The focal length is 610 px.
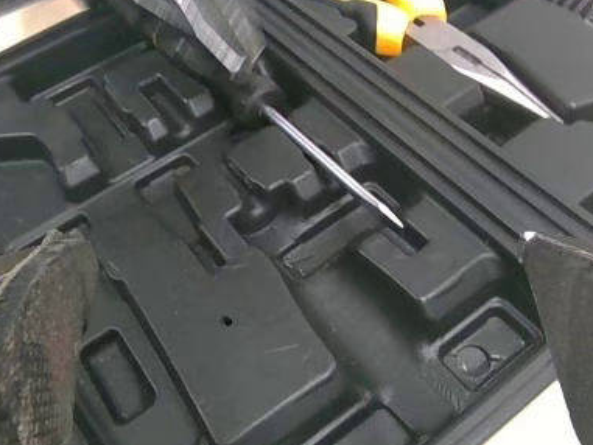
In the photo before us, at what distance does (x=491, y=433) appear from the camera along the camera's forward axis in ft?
0.513

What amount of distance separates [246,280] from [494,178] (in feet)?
0.276

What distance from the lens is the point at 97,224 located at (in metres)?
0.207

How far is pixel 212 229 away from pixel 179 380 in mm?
50

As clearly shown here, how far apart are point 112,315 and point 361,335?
0.077 metres

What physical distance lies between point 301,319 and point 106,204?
87mm

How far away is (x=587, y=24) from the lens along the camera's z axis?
23.5cm

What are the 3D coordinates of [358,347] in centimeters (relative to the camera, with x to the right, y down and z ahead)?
(1.8, 3.7, 18.1)

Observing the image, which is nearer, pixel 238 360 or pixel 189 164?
pixel 238 360

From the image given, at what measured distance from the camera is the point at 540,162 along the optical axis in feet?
0.659

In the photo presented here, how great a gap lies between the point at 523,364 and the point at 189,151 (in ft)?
0.436

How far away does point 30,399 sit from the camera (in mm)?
69

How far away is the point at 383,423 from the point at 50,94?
18.8 cm

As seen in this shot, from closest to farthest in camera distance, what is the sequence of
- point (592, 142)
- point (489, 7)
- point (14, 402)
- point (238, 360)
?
point (14, 402) < point (238, 360) < point (592, 142) < point (489, 7)

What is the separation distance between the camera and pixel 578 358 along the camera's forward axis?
0.284 feet

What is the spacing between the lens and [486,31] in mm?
237

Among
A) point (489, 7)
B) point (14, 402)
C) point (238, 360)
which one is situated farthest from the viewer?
point (489, 7)

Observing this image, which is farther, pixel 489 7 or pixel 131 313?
pixel 489 7

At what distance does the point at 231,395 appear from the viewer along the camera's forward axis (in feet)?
0.540

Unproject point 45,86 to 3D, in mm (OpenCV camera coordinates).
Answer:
(-107, -58, 253)

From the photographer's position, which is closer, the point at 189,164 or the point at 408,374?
the point at 408,374

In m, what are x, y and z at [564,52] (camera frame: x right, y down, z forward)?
(0.099, -0.063, 0.228)

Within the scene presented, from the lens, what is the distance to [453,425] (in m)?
0.155
